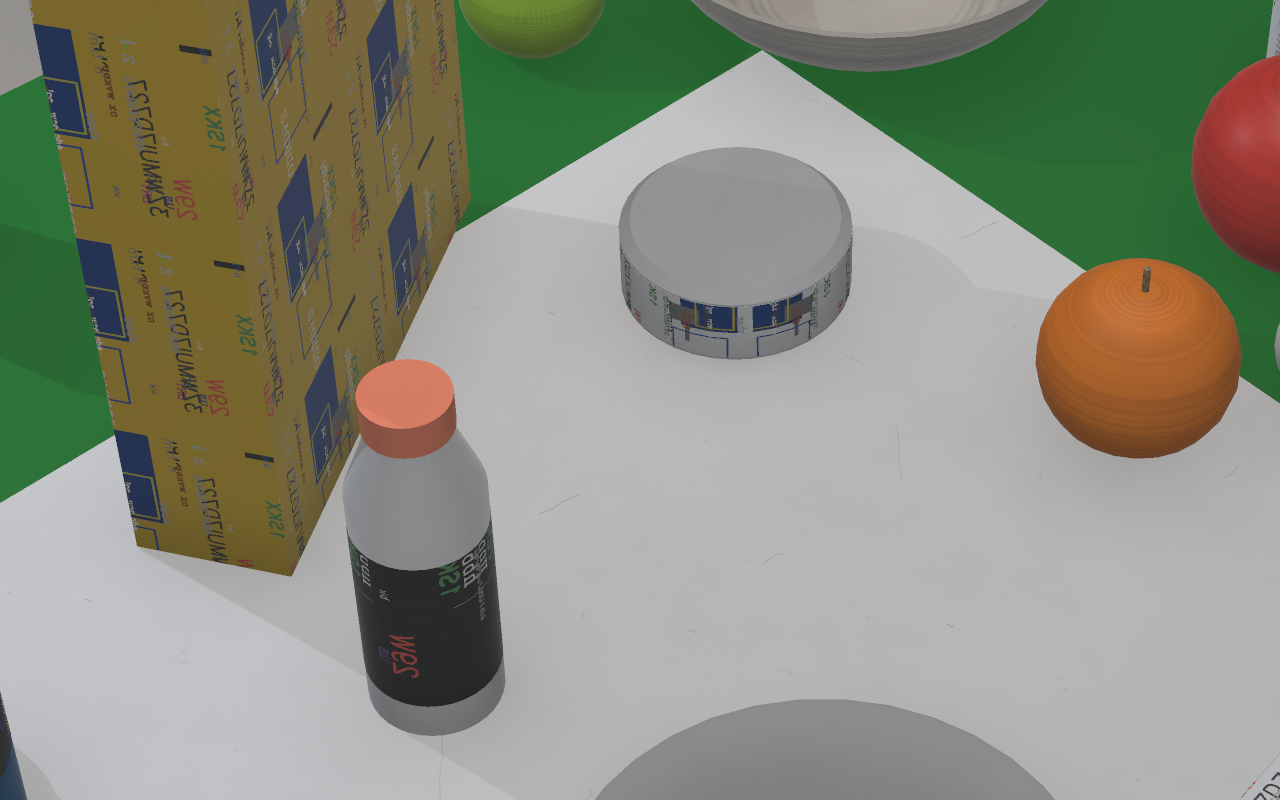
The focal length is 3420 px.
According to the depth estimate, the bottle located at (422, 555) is 3.5 ft from the camera.
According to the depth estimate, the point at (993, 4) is 4.5 ft from the camera.
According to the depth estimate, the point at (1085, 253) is 4.2 ft from the camera.
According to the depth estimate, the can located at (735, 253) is 4.0 ft from the camera.
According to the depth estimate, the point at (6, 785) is 3.5 ft from the camera.
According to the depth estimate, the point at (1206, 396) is 3.8 ft from the camera.
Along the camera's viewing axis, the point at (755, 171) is 4.1 ft out.
